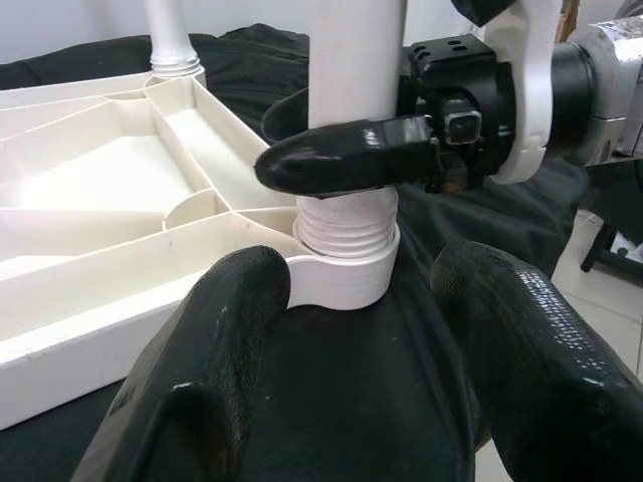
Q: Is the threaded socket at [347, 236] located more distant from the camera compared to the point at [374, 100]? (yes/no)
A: Yes.
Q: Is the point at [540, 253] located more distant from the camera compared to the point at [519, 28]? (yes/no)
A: Yes.
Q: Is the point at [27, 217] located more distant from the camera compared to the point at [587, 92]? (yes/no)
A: Yes.
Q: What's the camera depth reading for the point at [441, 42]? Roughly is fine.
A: It's about 17 cm away.
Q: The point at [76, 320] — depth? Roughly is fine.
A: 16 cm or so.
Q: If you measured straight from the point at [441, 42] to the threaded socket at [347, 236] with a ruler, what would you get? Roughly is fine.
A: About 9 cm, straight-line.
